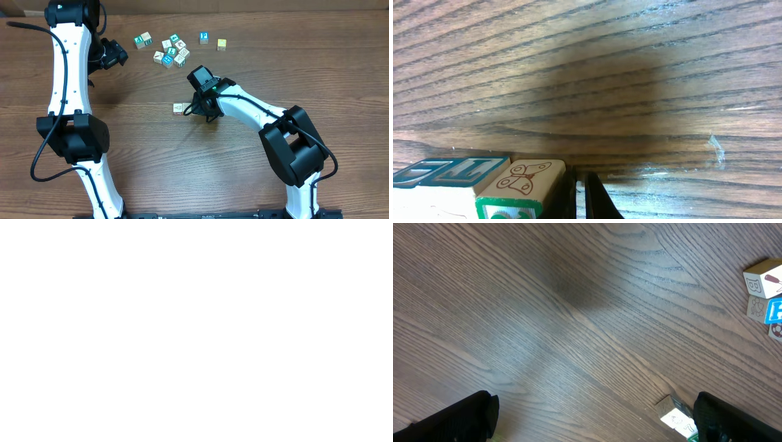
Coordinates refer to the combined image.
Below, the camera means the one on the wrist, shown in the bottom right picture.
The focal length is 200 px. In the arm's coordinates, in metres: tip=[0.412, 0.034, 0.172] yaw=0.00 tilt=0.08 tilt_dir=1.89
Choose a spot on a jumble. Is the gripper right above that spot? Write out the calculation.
Jumble: at (764, 284)
Where the gripper would land: (591, 308)
Error right in the image ≈ 0.185 m
Error up in the image ≈ 0.038 m
Image right, in the arm's axes = (cos(yaw), sin(yaw)) = (cos(0.00), sin(0.00)) = (1.000, 0.000)
Image up, in the arm's axes = (-sin(yaw), cos(yaw)) = (0.000, 1.000)
Move = error right × image right + error up × image up = 0.185 × (1.000, 0.000) + 0.038 × (0.000, 1.000) = (0.185, 0.038) m
Target = tip + move = (0.412, 0.034) + (0.185, 0.038) = (0.597, 0.072) m
Length of the move = √(0.185² + 0.038²) = 0.189 m
Lined up (within 0.02 m)? 0.189 ≥ 0.02, so no
